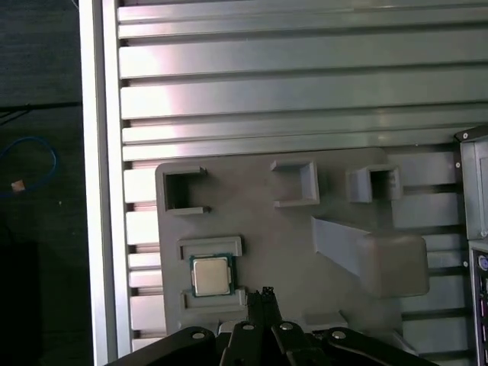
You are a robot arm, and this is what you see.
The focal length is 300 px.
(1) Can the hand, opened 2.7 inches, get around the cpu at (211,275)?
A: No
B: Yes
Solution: B
